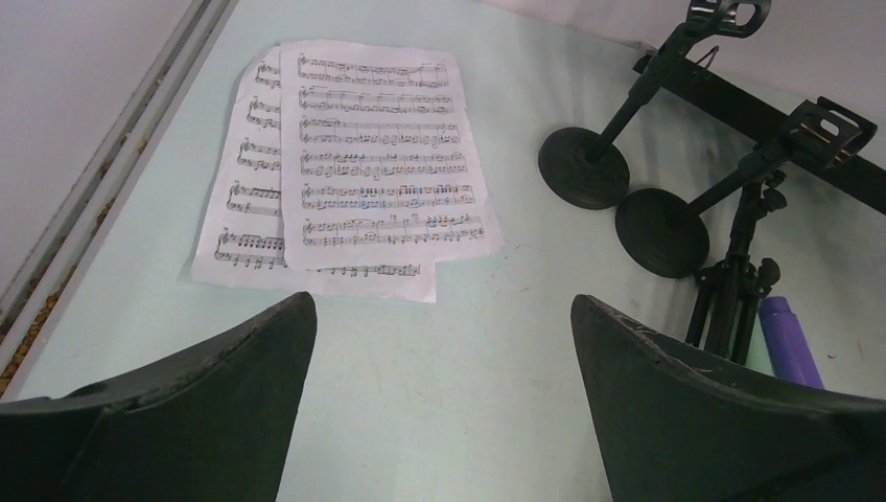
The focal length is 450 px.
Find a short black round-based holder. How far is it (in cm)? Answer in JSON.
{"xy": [662, 232], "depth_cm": 49.4}
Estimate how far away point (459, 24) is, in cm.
61.0
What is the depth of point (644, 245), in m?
0.487
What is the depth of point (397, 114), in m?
0.512
